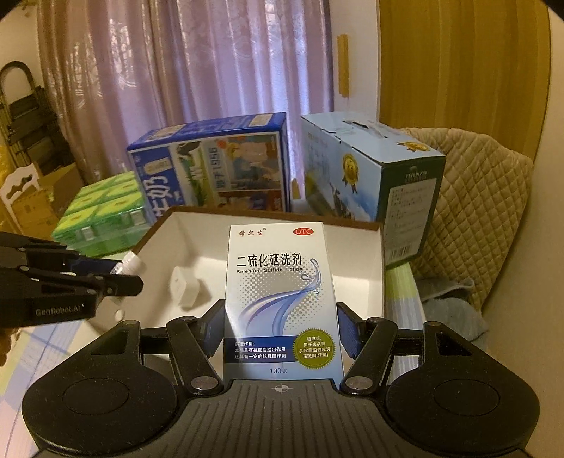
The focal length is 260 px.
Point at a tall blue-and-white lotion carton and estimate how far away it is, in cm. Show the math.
Location: (279, 292)
Edges: (225, 302), (336, 305)
Apparent size = √((336 - 225)² + (305 - 302)²) = 111 px
Physical size ≈ 5.7 cm
Depth = focal length × physical size / apparent size = 260 × 5.7 / 111 = 13.4 cm
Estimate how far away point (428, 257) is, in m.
0.595
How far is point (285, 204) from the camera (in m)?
0.449
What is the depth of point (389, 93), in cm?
43.2
